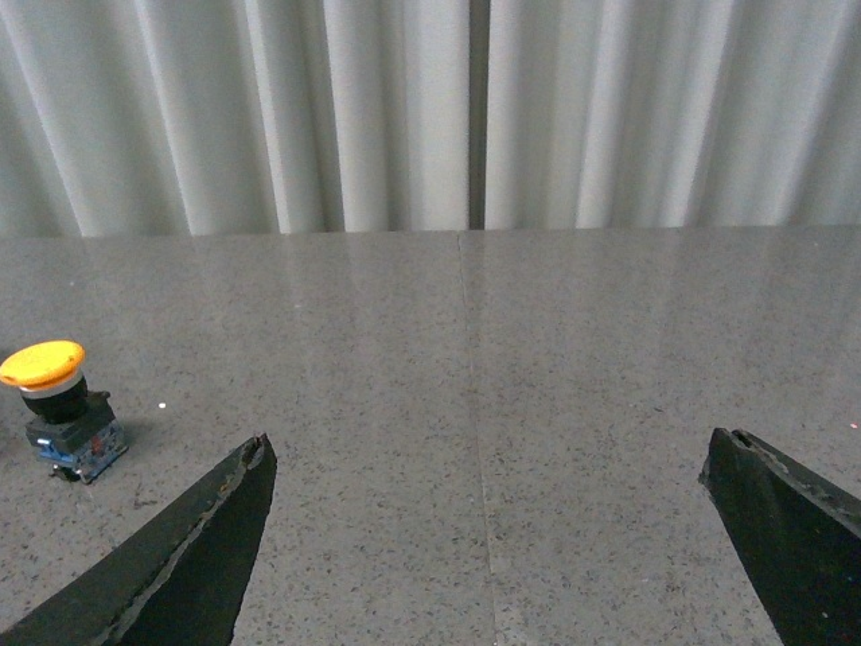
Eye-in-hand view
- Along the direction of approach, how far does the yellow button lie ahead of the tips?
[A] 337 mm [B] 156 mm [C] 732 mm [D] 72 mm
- B
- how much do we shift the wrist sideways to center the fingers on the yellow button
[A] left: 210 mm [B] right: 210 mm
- A
